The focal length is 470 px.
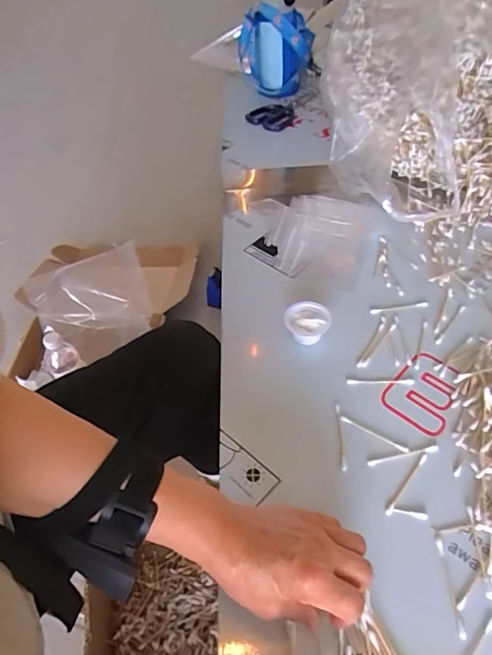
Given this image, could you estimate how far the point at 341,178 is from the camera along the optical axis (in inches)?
27.51

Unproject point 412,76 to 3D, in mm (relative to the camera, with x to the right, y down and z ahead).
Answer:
(229, -345, 640)

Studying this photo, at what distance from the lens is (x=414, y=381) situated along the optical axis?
0.530 meters

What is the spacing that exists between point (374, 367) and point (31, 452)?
1.205ft

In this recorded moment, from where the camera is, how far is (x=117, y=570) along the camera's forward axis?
13.66 inches

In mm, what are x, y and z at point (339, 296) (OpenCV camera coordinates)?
(120, -41, 613)

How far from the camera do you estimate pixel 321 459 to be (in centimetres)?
47.9

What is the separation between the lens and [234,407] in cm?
52.8

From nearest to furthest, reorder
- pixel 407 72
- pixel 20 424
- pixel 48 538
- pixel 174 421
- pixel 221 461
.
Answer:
pixel 20 424 → pixel 48 538 → pixel 221 461 → pixel 174 421 → pixel 407 72

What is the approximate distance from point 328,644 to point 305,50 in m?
0.993

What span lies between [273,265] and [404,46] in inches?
13.90

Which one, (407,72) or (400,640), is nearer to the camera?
(400,640)

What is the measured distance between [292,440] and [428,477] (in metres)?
0.134

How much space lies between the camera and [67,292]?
1.123 m

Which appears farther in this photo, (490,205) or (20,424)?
(490,205)

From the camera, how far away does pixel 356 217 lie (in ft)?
2.283

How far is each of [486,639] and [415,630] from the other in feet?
0.173

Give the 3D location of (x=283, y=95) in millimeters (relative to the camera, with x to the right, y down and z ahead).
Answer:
(80, -491, 985)

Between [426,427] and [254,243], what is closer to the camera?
[426,427]

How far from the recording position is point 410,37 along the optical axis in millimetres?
631

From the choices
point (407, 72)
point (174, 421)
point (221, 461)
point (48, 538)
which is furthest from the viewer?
point (407, 72)

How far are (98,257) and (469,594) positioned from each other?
1.054 m

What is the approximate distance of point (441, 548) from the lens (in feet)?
1.378
